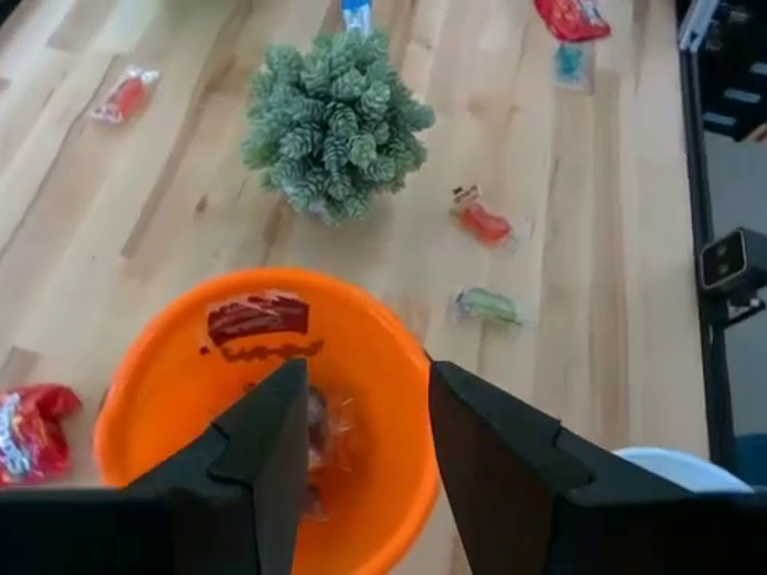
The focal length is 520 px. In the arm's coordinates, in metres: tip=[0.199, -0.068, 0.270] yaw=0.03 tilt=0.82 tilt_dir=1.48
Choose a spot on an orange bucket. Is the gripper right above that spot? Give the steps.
Orange bucket: at (261, 317)
Spot straight below the gripper: (291, 497)
Gap right in the image ≈ -0.026 m
Gap up in the image ≈ 0.094 m
Image right, in the arm's axes = (cos(yaw), sin(yaw)) = (cos(0.03), sin(0.03)) = (1.000, 0.030)
Image up, in the arm's axes = (-sin(yaw), cos(yaw)) = (-0.030, 1.000)
Move = gap right × image right + gap up × image up = -0.026 × (1.000, 0.030) + 0.094 × (-0.030, 1.000) = (-0.029, 0.093) m
Goal = tip + move = (0.199, -0.068) + (-0.029, 0.093) = (0.170, 0.025) m
Length of the move = √((-0.029)² + 0.093²) = 0.097 m
Lined up (within 0.02 m)? 0.097 ≥ 0.02, so no
